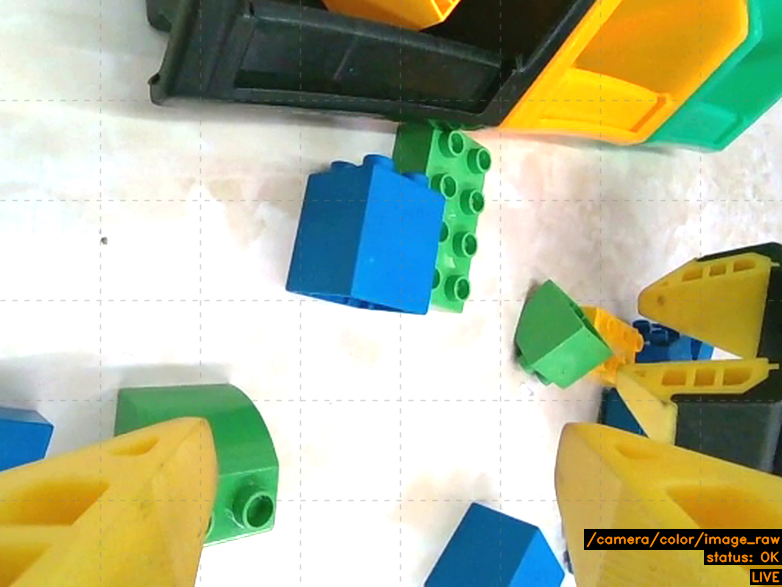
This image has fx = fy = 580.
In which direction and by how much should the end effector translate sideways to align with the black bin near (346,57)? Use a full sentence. The lateral move that lines the hand up with the black bin near (346,57) is 0.010 metres left.
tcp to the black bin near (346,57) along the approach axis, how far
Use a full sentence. The approach-axis offset between the TCP and the black bin near (346,57) is 0.078 metres.
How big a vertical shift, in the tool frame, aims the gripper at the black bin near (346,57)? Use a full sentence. In the end effector frame, the vertical misalignment between the approach axis and the black bin near (346,57) is 0.049 metres up.
